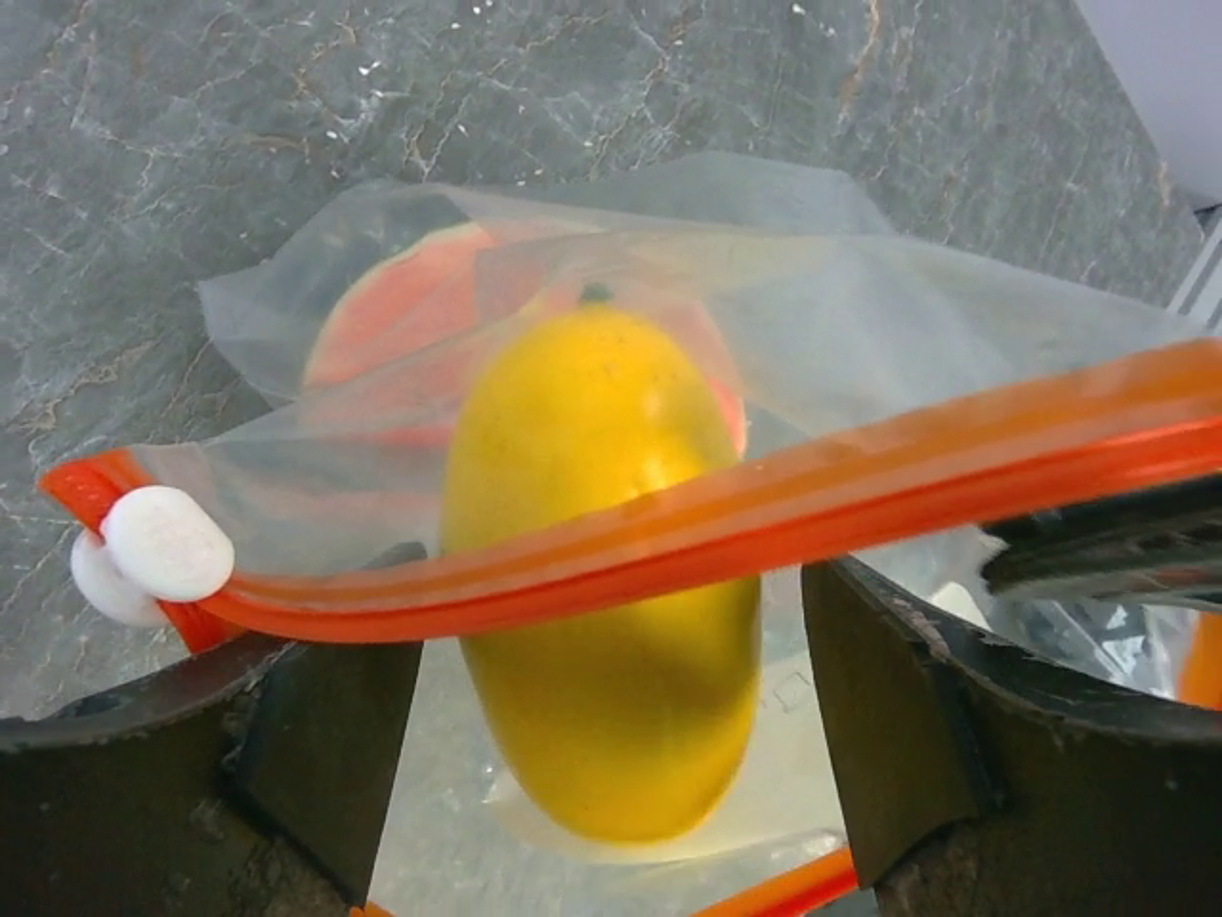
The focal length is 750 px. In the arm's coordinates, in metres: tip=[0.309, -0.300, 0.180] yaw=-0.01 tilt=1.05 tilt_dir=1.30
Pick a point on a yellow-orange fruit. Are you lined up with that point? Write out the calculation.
Yellow-orange fruit: pixel (611, 717)
Going straight down, the gripper lands at: (610, 553)
Gap right in the picture ≈ -0.009 m
Gap up in the picture ≈ -0.027 m
Picture right, in the arm's axes = (cos(yaw), sin(yaw)) = (cos(-0.01), sin(-0.01)) = (1.000, -0.010)
Picture up, in the arm's axes = (-sin(yaw), cos(yaw)) = (0.010, 1.000)
Move = gap right × picture right + gap up × picture up = -0.009 × (1.000, -0.010) + (-0.027) × (0.010, 1.000) = (-0.009, -0.027) m
Target = tip + move = (0.309, -0.300) + (-0.009, -0.027) = (0.300, -0.327) m
Length of the move = √((-0.009)² + (-0.027)²) = 0.028 m
Lined up (within 0.02 m)? 0.028 ≥ 0.02, so no
